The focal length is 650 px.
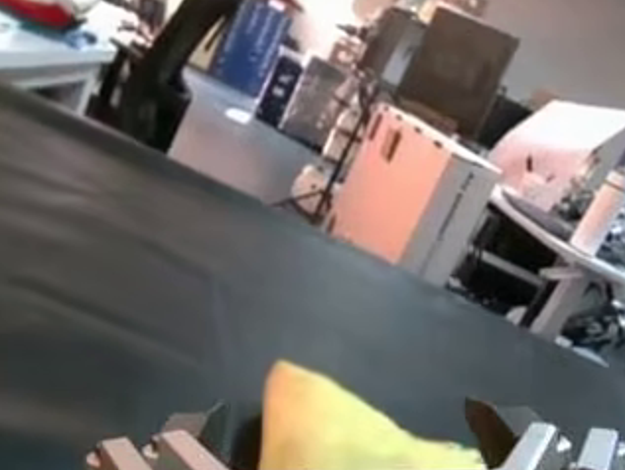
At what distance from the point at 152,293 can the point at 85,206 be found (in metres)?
0.103

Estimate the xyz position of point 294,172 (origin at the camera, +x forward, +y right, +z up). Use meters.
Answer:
(4.869, -0.131, 0.459)

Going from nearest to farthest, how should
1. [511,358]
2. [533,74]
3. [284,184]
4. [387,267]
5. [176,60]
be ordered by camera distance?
1. [511,358]
2. [387,267]
3. [176,60]
4. [284,184]
5. [533,74]

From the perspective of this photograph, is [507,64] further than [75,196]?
Yes

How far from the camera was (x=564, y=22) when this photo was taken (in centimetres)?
690.5

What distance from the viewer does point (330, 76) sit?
6187mm

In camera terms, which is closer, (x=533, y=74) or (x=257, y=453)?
(x=257, y=453)

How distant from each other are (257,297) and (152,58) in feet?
4.861

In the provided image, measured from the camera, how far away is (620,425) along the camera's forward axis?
51.2 cm

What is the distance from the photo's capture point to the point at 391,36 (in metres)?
3.169

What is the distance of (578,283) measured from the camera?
5.042 feet

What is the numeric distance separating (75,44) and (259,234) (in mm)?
592

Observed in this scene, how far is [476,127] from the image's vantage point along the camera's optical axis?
84.44 inches

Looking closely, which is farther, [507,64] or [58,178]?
[507,64]

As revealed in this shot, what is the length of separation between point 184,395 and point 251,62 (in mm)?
7402

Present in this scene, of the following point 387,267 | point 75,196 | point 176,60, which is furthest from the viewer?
point 176,60

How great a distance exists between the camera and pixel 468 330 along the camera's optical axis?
21.88 inches

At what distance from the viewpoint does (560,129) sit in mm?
2696

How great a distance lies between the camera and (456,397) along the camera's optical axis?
418mm

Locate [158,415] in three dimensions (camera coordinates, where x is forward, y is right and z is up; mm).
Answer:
(266, -64, -75)

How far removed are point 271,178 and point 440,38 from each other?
88.06 inches

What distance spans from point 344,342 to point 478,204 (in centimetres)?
90.4

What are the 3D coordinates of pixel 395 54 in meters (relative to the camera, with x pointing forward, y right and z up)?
(3.138, 0.398, 0.862)
